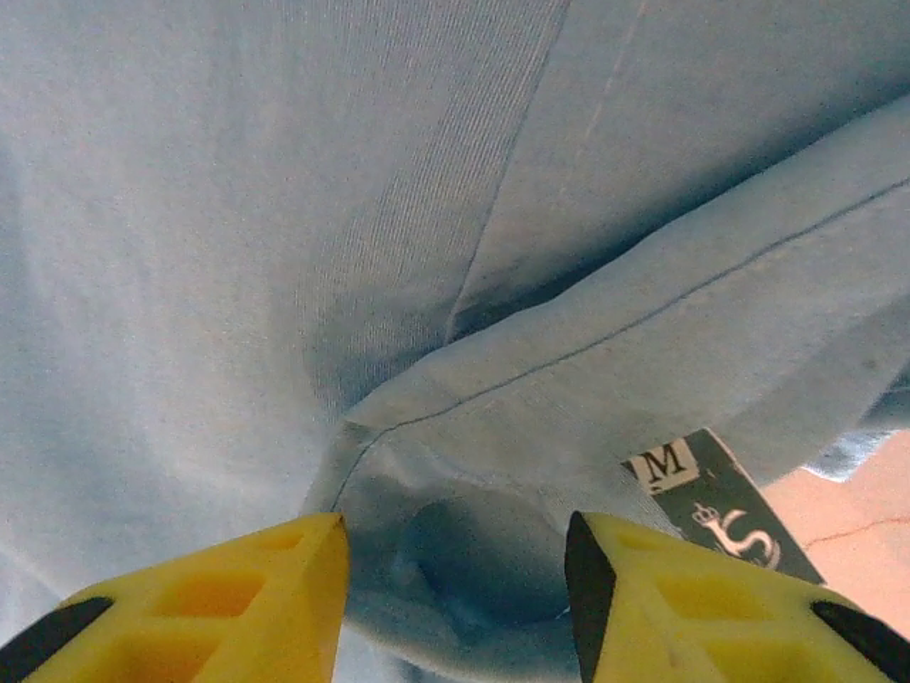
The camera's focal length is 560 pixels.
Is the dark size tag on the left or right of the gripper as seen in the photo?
Right
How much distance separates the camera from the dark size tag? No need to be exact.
10 cm
